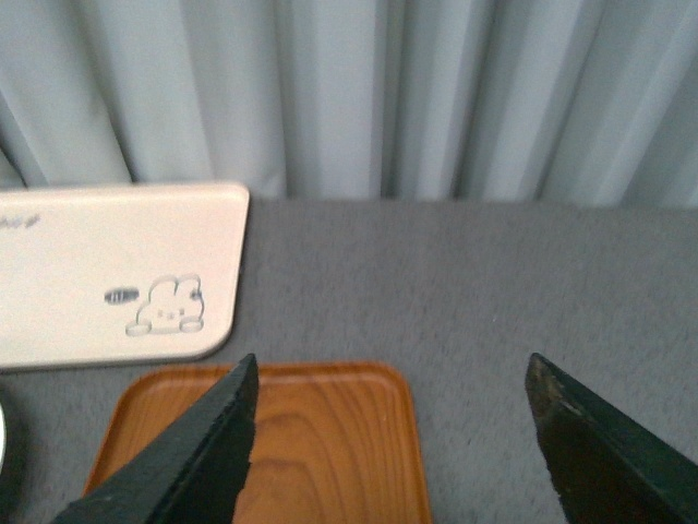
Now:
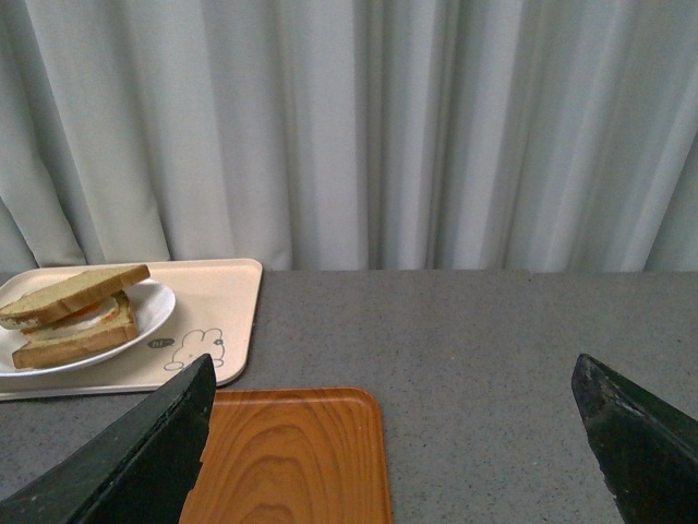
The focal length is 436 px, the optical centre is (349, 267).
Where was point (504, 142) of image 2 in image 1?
[572, 32]
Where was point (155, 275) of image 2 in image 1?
[111, 205]
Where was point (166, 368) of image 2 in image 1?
[129, 331]
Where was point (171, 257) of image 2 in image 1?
[132, 178]
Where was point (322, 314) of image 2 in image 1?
[327, 258]
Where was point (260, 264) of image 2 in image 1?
[246, 192]
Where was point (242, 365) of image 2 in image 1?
[228, 327]
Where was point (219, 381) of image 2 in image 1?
[198, 351]
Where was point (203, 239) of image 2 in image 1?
[173, 159]
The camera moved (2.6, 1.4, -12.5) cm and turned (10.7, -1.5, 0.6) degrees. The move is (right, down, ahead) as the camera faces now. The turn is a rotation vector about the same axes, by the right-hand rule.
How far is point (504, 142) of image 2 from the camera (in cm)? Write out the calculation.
In image 1: (572, 32)
Lens distortion: small
Without the rotation = (572, 32) rotated by (-10.7, 1.5, -0.6) degrees = (567, 124)
Parallax in x = 567 − 504 = 63 px
Pixels from centre = 567 − 349 = 218 px
Depth = (focal length × move right − pixels from centre × move ahead) ÷ parallax = (436 × 2.6 − 218 × (-12.5)) ÷ 63 = (1133.6 − (-2725)) ÷ 63 = 3858.6 ÷ 63 = 61.2 cm
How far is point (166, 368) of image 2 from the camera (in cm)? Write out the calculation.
In image 1: (129, 331)
Lens distortion: small
Without the rotation = (129, 331) rotated by (-10.7, 1.5, -0.6) degrees = (134, 418)
Parallax in y = 418 − 368 = 50 px
Pixels from centre = 418 − 267 = 151 px
Depth = (focal length × move down − pixels from centre × move ahead) ÷ parallax = (436 × 1.4 − 151 × (-12.5)) ÷ 50 = (610.4 − (-1887.5)) ÷ 50 = 2497.9 ÷ 50 = 50.0 cm
